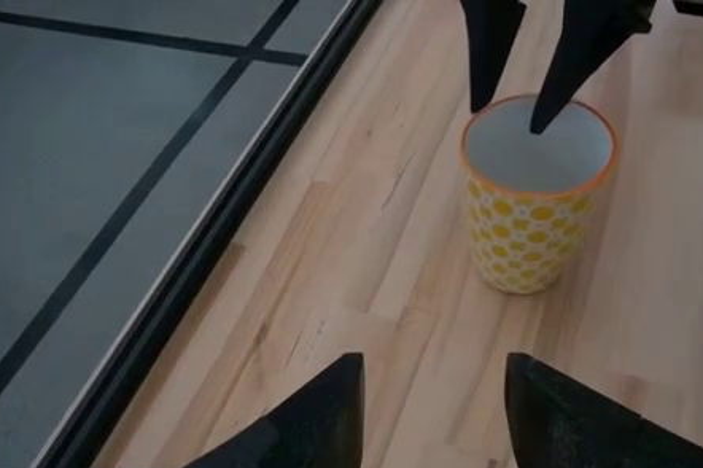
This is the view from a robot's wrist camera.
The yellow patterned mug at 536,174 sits 31 cm from the camera.
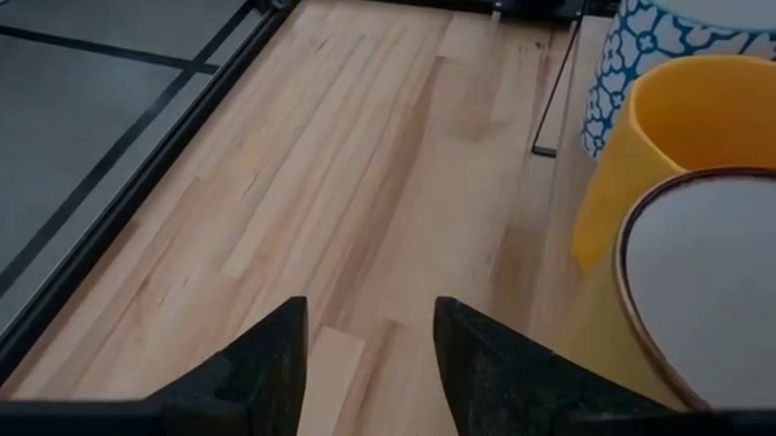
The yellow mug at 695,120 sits 21 cm from the camera.
